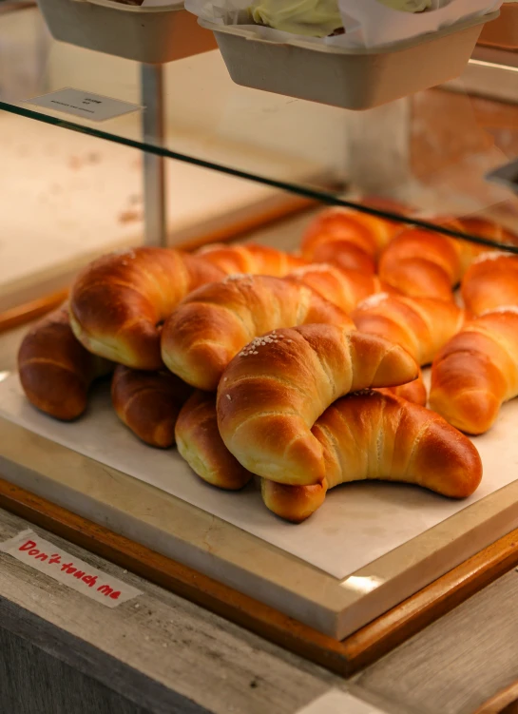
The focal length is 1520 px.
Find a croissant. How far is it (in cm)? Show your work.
Pixel: (381, 453)
Opposite edges: (263, 479), (469, 439)
Apparent span = sqrt((469 - 263)^2 + (479 - 439)^2) = 210 px
Actual span ≈ 13.0 cm
Depth = focal length * actual span / apparent span = 1520 * 13.0 / 210 = 94.1 cm
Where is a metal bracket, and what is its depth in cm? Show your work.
Pixel: (154, 160)
Opposite edges: (152, 65), (156, 245)
Apparent span = sqrt((156 - 152)^2 + (245 - 65)^2) = 180 px
Actual span ≈ 15.2 cm
Depth = focal length * actual span / apparent span = 1520 * 15.2 / 180 = 128.4 cm
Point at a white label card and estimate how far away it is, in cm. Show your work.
Pixel: (84, 105)
Opposite edges: (27, 99), (141, 110)
Apparent span = sqrt((141 - 27)^2 + (110 - 99)^2) = 115 px
Actual span ≈ 7.2 cm
Depth = focal length * actual span / apparent span = 1520 * 7.2 / 115 = 95.2 cm
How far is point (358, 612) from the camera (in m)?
0.875
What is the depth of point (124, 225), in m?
1.416
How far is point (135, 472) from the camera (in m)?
0.993
